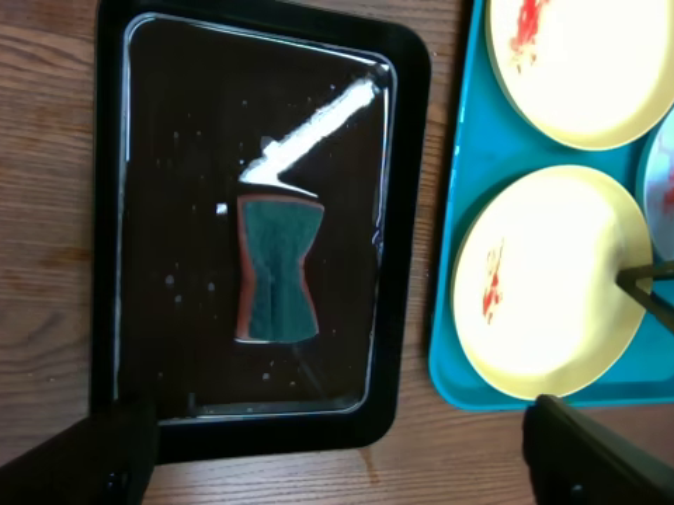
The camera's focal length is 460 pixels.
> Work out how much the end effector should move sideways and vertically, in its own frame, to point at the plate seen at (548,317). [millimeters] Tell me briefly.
Shift 170mm to the right and 140mm down.
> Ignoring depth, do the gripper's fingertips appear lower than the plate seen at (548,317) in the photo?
Yes.
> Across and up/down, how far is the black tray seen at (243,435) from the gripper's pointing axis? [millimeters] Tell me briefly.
Move 68mm to the left and 179mm down.
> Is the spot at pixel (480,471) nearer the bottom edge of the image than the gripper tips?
Yes.
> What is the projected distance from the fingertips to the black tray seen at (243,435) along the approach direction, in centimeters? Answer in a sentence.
Depth-wise, along the approach, the black tray seen at (243,435) lies in front of the fingers by 15.6cm.
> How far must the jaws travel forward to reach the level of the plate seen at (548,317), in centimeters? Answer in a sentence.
The gripper's remaining advance to be level with the plate seen at (548,317) is 24.4cm.
